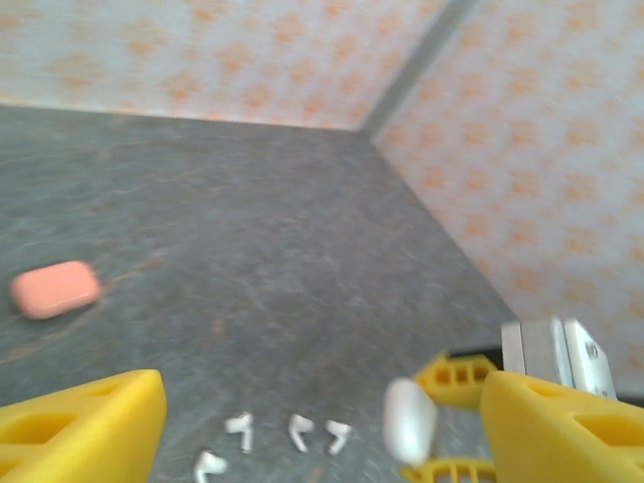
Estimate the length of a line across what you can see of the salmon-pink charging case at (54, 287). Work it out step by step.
Real size ≈ 4.2 cm
Endpoints: (48, 267), (63, 312)
Size in the image = √((63 − 48)² + (312 − 267)²) = 47 px
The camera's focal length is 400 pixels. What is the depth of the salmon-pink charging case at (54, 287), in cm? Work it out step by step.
Distance from the camera = focal length × real size / size in the image = 400 × 4.2 / 47 = 35.7 cm
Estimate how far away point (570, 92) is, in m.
0.677
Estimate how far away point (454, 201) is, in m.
0.851
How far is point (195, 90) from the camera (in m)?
0.616
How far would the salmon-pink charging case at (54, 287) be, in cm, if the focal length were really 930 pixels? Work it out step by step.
Distance from the camera = focal length × real size / size in the image = 930 × 4.2 / 47 = 83.1 cm
